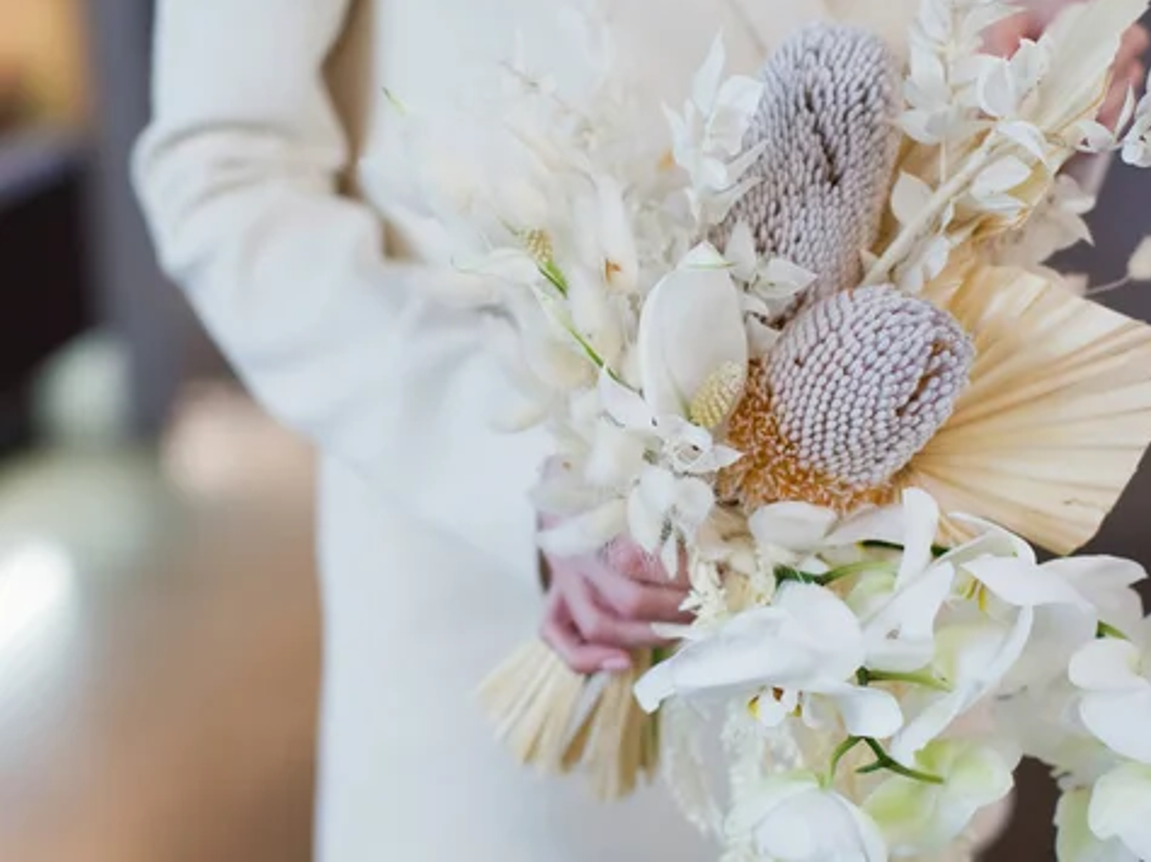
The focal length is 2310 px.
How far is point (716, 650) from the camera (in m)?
0.854
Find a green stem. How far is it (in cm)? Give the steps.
Location: (832, 572)
Edges: (779, 579), (892, 565)
Apparent span = √((892 - 779)² + (579 - 565)²) = 114 px
Physical span ≈ 4.6 cm
Depth = focal length × physical span / apparent span = 2310 × 4.6 / 114 = 93.2 cm
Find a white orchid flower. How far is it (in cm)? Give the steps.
Location: (781, 667)
Edges: (648, 671), (892, 696)
Apparent span = √((892 - 648)² + (696 - 671)²) = 245 px
Physical span ≈ 9.0 cm
Depth = focal length × physical span / apparent span = 2310 × 9.0 / 245 = 84.9 cm
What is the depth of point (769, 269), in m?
0.889
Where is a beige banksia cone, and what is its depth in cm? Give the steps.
Location: (822, 153)
Edges: (800, 306), (842, 25)
Apparent span = √((842 - 800)² + (306 - 25)²) = 284 px
Physical span ≈ 11.3 cm
Depth = focal length × physical span / apparent span = 2310 × 11.3 / 284 = 91.9 cm
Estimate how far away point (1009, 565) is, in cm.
84.9
